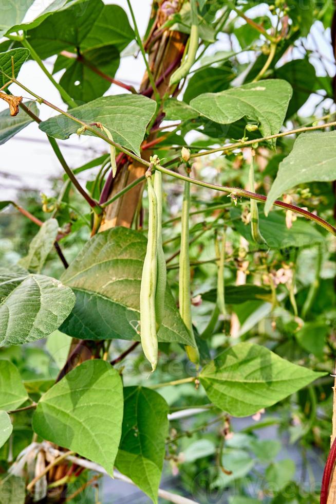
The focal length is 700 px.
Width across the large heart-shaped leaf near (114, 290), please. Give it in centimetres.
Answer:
It measures about 9.5 centimetres.
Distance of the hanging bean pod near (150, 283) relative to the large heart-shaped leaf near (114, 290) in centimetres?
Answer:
Roughly 10.4 centimetres.
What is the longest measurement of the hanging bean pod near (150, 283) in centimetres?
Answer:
I'd say 12.6 centimetres.
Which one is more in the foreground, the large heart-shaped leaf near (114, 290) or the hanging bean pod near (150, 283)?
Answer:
the hanging bean pod
